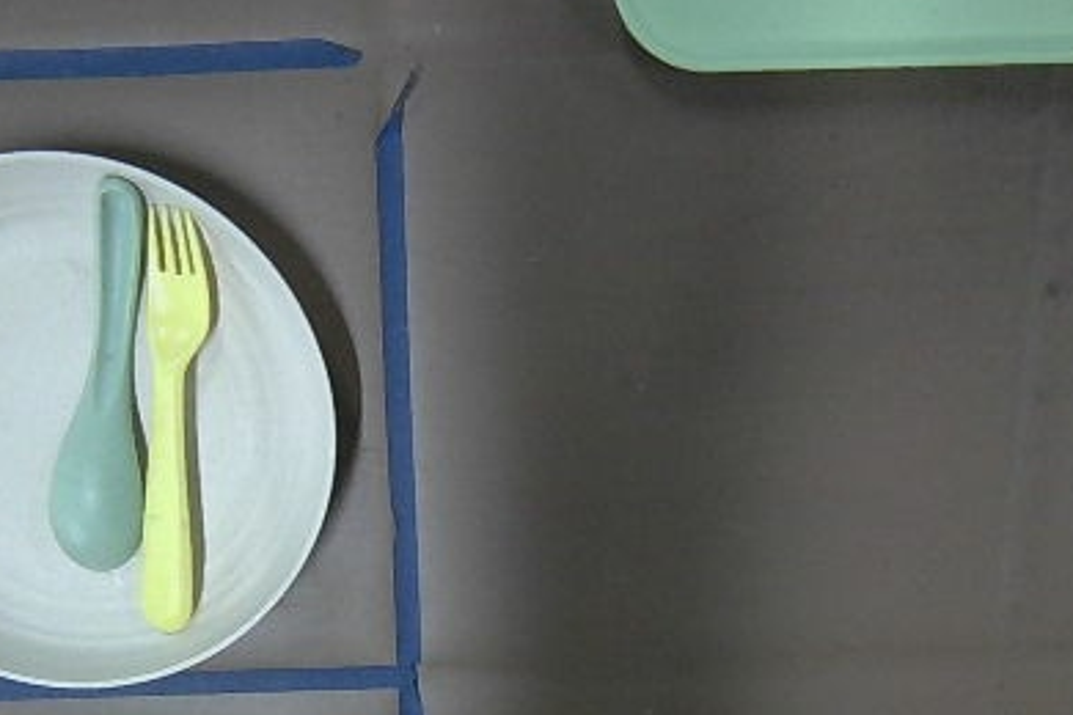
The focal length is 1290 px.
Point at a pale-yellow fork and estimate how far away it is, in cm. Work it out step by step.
Pixel: (171, 452)
Endpoints: (176, 631), (181, 210)
Span in pixels = sqrt((181 - 176)^2 + (631 - 210)^2) = 421 px
Physical span: about 16.1 cm
Distance from the camera = focal length * physical span / span in pixels = 1290 * 16.1 / 421 = 49.3 cm
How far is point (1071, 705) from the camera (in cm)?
52.9
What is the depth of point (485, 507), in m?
0.507
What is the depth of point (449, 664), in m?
0.526
